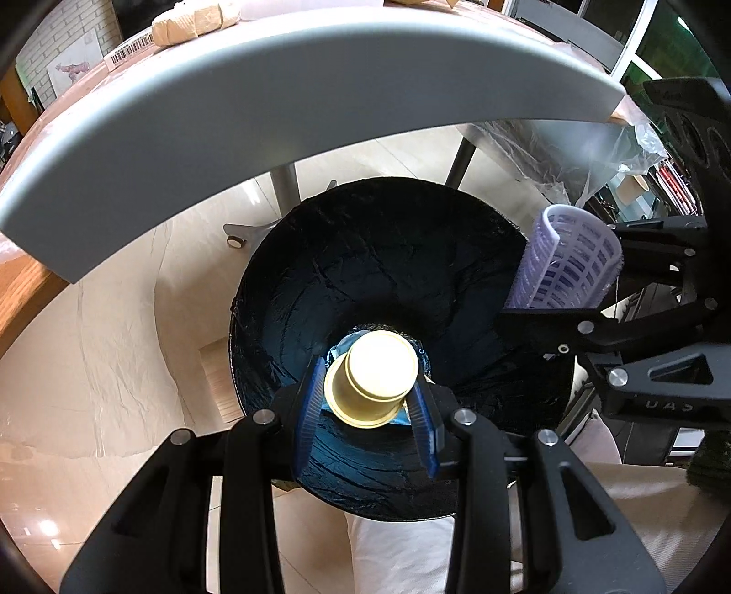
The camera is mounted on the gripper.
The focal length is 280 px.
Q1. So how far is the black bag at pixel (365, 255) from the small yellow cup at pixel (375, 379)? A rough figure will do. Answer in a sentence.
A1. The distance from the black bag at pixel (365, 255) to the small yellow cup at pixel (375, 379) is 14cm.

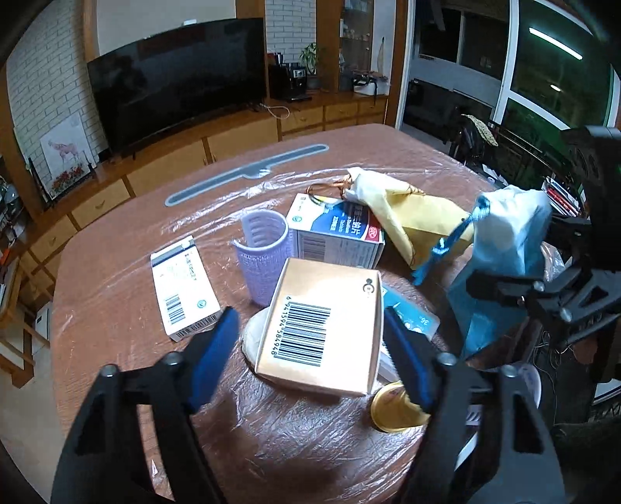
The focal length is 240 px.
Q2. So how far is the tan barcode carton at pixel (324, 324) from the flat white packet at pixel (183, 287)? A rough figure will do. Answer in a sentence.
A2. The distance from the tan barcode carton at pixel (324, 324) to the flat white packet at pixel (183, 287) is 14cm.

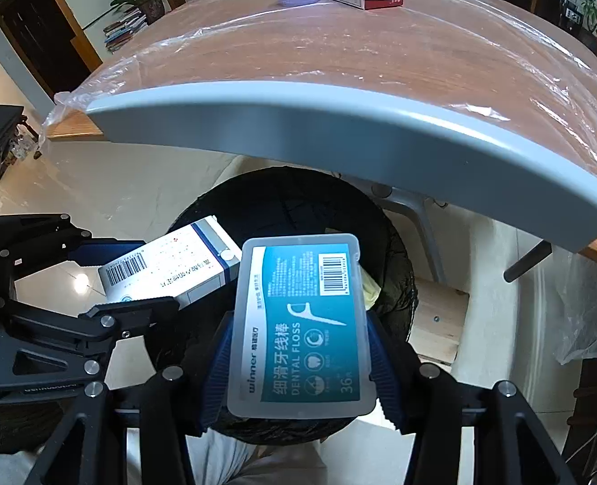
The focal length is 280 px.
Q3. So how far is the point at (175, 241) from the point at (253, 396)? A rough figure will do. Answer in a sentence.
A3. The distance from the point at (175, 241) to the point at (253, 396) is 12cm.

